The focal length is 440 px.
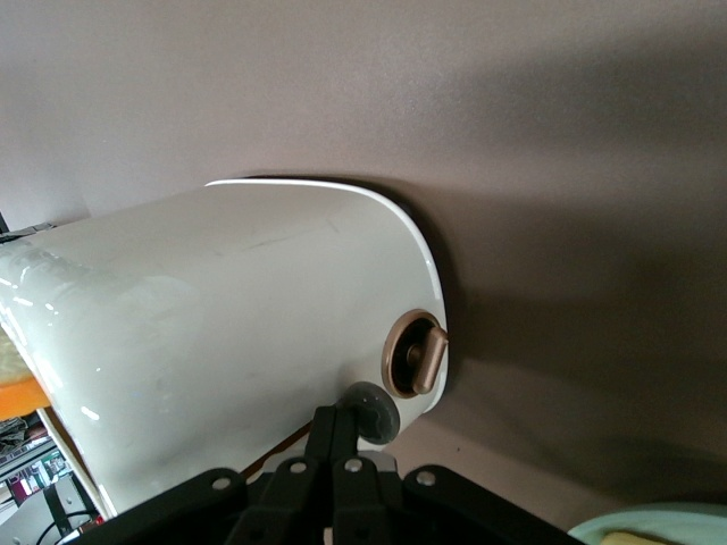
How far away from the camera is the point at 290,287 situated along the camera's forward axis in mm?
159

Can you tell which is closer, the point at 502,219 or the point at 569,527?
the point at 502,219

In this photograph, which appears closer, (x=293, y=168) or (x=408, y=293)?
(x=408, y=293)

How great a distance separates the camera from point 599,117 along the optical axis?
150 millimetres

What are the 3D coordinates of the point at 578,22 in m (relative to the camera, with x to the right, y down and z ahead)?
(0.070, -0.083, 0.143)

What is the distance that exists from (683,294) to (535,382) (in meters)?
0.077

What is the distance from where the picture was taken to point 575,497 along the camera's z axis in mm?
216

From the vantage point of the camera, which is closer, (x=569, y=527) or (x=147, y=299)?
(x=147, y=299)

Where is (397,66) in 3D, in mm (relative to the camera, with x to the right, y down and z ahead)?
(13, -93, 197)

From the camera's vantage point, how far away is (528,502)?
239mm

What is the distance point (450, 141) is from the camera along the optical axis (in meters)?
0.192

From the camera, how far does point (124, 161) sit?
46.2cm

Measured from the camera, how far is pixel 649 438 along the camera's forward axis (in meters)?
0.179

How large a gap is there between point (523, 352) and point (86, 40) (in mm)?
479

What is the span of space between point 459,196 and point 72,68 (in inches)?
19.18

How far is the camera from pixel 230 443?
5.46 inches

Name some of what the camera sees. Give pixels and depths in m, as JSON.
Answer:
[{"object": "copper-coloured dial", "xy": [412, 353], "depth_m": 0.191}]

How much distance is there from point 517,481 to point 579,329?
0.354 feet
